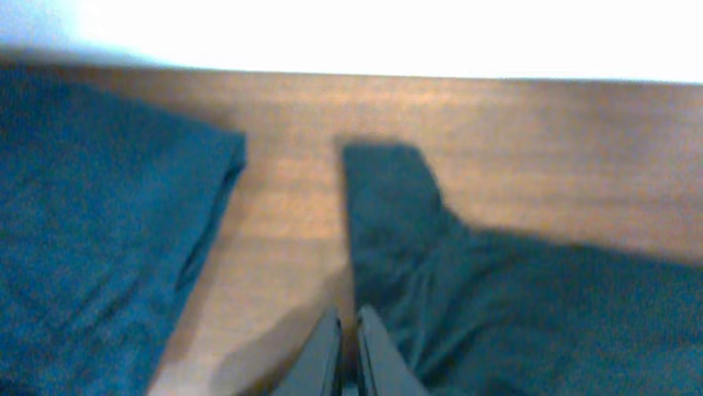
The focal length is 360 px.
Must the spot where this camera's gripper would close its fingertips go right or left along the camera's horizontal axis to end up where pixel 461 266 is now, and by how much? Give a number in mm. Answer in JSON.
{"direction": "right", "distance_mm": 88}

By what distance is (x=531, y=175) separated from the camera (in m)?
0.299

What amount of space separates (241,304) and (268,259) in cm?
4.1

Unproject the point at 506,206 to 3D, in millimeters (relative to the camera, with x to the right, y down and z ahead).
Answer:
(128, 6, 294)

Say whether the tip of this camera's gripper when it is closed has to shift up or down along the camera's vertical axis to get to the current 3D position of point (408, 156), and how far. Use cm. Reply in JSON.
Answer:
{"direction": "up", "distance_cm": 6.9}

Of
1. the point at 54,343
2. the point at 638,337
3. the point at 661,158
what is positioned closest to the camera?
the point at 54,343

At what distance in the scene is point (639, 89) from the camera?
312mm

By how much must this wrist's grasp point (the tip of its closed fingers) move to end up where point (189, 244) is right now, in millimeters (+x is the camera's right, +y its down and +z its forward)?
(-114, -1, 156)

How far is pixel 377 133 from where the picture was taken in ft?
1.010

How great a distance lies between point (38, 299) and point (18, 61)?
0.726ft

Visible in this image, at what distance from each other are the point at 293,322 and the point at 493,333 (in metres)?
0.155

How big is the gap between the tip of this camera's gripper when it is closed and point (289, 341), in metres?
0.202

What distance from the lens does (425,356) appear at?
0.269 metres

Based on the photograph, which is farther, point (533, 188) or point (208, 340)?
point (533, 188)

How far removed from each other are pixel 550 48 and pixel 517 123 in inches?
2.45

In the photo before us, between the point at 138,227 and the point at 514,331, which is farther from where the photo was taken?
the point at 514,331

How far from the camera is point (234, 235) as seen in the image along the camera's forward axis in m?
0.292

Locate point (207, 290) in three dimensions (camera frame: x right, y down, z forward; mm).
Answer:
(-116, 74, 284)

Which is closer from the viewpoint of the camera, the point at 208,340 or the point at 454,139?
the point at 208,340

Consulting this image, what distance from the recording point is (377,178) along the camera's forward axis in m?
0.298

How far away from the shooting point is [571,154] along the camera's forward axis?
30.2 cm

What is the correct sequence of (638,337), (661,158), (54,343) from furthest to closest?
(661,158) → (638,337) → (54,343)

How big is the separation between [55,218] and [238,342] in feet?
0.525

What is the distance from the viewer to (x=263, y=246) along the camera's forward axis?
290 mm

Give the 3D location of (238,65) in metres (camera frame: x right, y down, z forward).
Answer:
(-0.101, -0.118, 0.315)

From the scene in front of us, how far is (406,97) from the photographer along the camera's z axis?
0.314 meters

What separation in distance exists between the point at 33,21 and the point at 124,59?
0.061m
